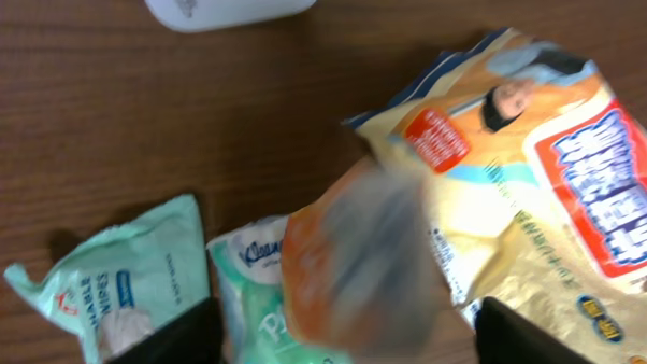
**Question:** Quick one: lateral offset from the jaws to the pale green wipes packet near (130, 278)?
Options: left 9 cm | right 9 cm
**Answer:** left 9 cm

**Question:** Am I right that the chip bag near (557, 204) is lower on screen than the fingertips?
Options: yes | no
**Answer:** no

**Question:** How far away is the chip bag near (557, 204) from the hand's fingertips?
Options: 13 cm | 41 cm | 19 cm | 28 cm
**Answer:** 13 cm

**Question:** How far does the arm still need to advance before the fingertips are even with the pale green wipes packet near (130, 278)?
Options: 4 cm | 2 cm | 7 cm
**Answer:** 4 cm

